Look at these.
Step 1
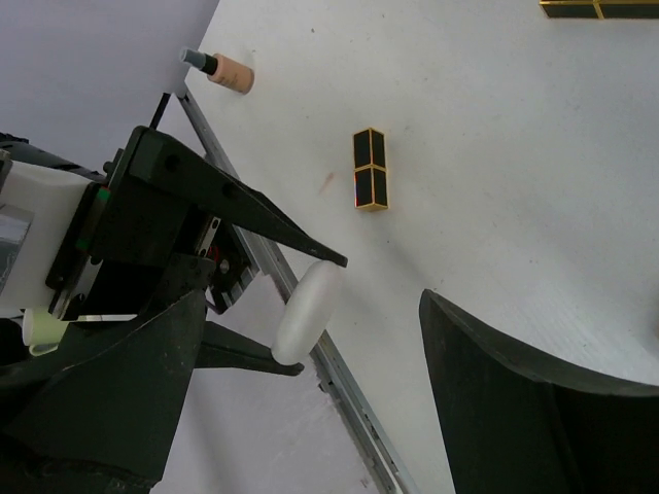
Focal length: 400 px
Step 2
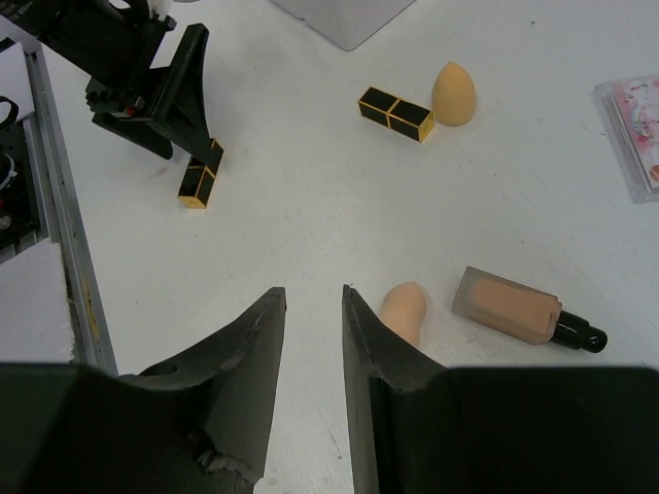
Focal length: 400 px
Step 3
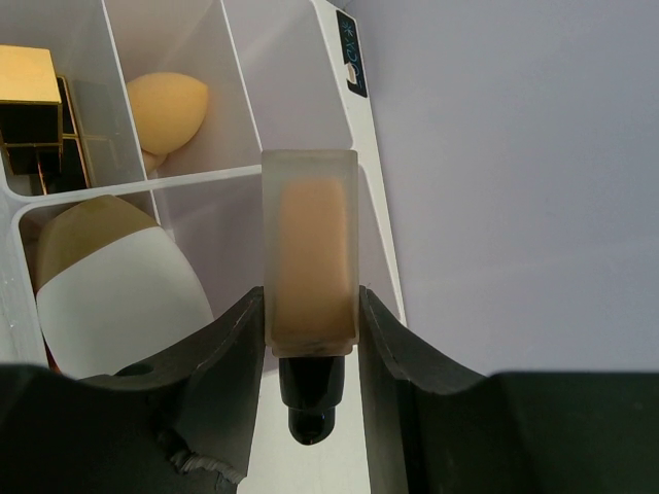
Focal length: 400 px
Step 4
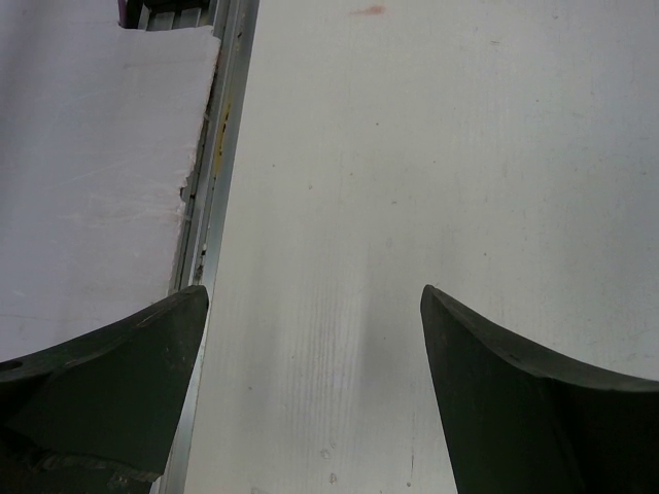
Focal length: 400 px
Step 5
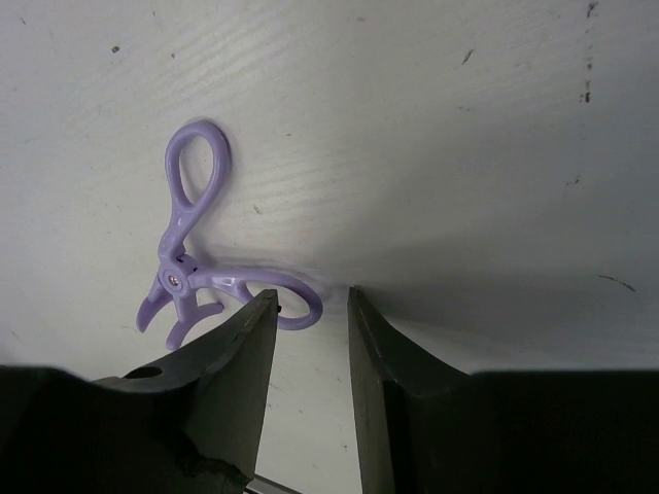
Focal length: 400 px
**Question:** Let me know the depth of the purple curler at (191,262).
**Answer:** Approximately 17.3 cm.

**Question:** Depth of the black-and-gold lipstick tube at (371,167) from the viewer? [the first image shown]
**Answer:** 37.0 cm or so.

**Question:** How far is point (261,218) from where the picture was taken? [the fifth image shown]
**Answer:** It's roughly 15.1 cm from the lens.

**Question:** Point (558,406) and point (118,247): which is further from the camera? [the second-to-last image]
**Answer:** Looks like point (118,247).

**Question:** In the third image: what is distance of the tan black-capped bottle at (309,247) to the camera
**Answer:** I'd estimate 13.3 cm.

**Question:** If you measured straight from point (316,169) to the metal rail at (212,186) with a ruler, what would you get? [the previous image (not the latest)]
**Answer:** My estimate is 9.1 cm.

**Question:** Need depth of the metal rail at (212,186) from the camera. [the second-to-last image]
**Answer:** I'd say 33.7 cm.

